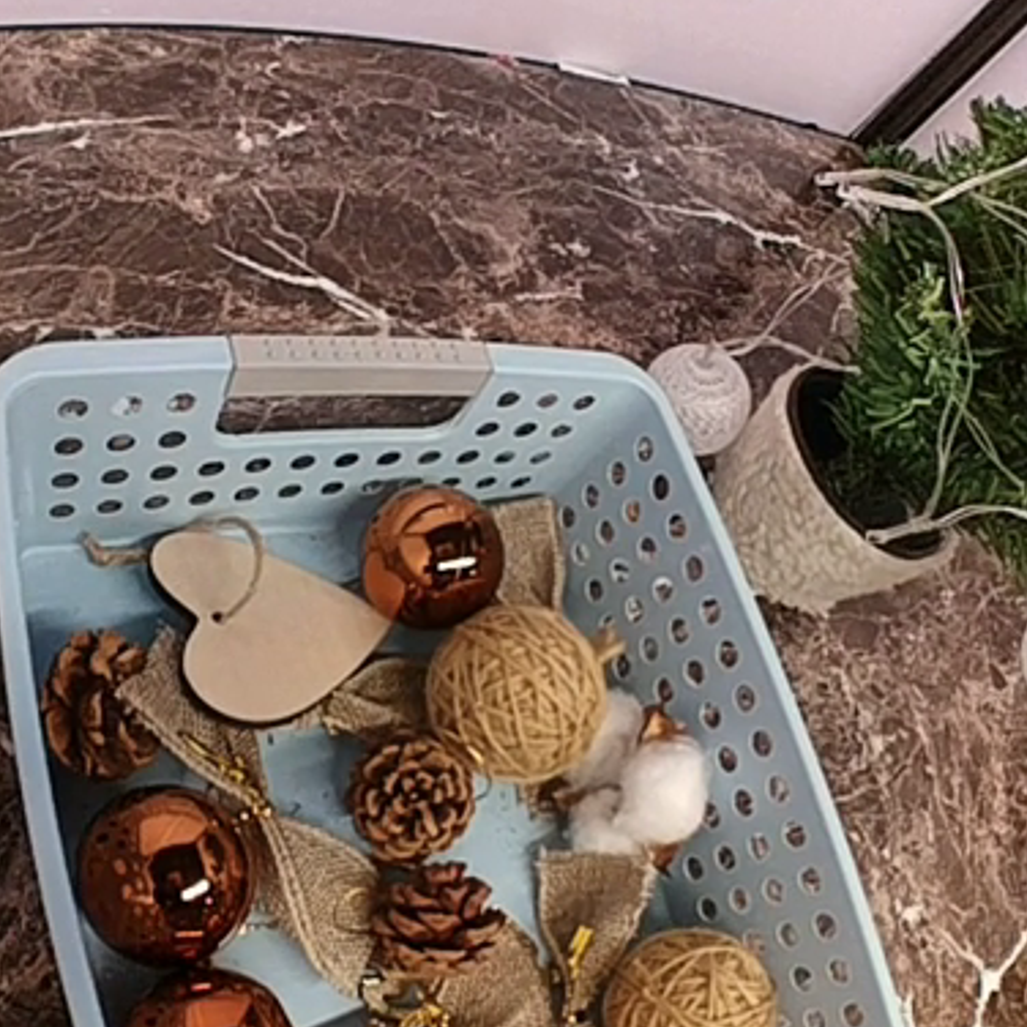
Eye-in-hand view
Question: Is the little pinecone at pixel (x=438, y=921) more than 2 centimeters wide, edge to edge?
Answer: Yes.

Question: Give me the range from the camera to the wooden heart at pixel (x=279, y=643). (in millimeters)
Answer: It's 273 millimeters away.

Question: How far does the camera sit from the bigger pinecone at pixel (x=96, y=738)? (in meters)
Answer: It's roughly 0.225 meters from the lens.

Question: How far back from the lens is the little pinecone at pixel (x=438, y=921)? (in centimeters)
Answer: That's 24.5 centimeters.

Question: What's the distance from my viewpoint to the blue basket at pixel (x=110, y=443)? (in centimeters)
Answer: About 23.6 centimeters from the camera.

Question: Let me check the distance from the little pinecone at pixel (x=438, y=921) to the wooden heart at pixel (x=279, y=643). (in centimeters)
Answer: 9.3 centimeters

